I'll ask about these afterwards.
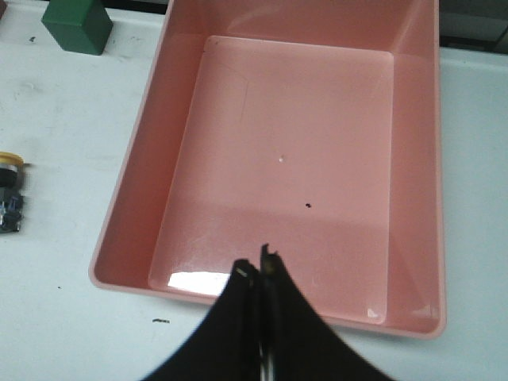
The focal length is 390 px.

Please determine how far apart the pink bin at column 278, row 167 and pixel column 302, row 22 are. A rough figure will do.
159 millimeters
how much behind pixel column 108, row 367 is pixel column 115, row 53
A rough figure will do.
115 millimeters
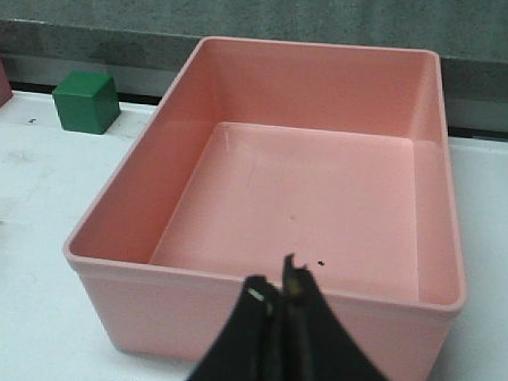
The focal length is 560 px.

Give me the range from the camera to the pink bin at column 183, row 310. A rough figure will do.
354 millimeters
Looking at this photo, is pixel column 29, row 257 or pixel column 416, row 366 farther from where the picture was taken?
Pixel column 29, row 257
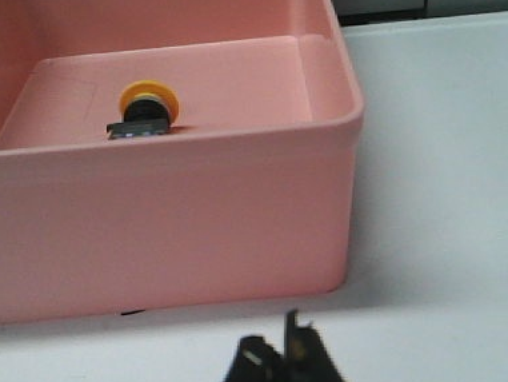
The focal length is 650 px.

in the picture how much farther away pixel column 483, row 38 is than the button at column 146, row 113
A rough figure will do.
109 millimeters
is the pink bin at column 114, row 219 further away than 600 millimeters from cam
No
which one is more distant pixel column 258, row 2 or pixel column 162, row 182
Pixel column 258, row 2
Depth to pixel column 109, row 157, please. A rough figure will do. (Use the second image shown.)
581 millimeters
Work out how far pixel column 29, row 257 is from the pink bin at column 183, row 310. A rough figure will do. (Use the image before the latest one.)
194 millimeters
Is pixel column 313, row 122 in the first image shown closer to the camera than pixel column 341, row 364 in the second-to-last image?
No
